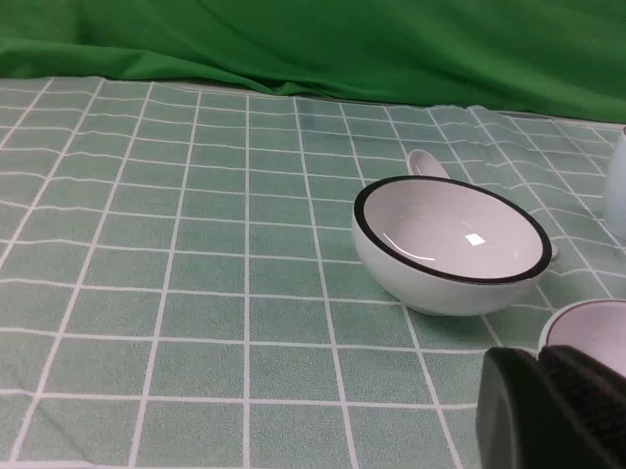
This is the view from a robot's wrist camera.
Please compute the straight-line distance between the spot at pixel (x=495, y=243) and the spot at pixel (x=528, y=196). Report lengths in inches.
roughly 6.0 in
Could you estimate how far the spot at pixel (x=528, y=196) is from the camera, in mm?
roughly 494 mm
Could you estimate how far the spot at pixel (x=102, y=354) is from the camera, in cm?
roughly 29.0 cm
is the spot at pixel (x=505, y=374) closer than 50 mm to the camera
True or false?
false
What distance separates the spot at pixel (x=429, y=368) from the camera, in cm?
roughly 31.6 cm
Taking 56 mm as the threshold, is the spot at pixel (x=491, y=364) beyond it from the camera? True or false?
true
